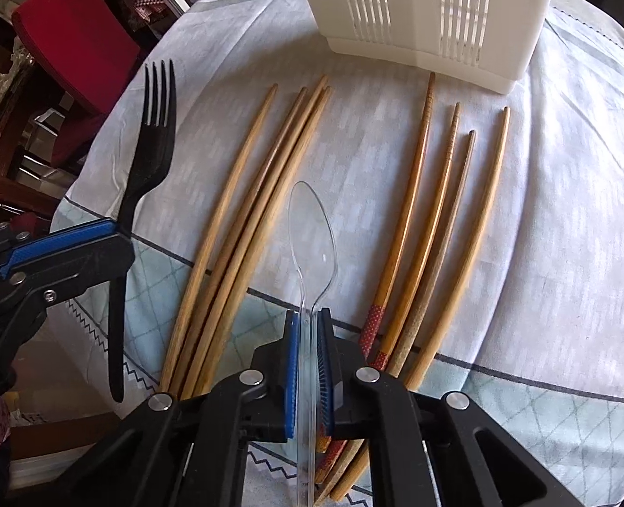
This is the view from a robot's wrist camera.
Prompt: Pixel (464,124) — depth? (in inches)
Response: Approx. 5.4 in.

Prompt: What's the distance from my viewpoint to pixel (507,333)? (in inches)
Response: Approx. 4.4 in.

Prompt: i need the depth for pixel (454,374)
(in inches)
Response: Approx. 4.6 in.

Prompt: How far is pixel (360,496) from where the picture was taken? (in inches)
Response: Approx. 4.5 in.

Prompt: I want to know how far pixel (232,290) is from the camera. (in inches)
Response: Approx. 5.9 in.

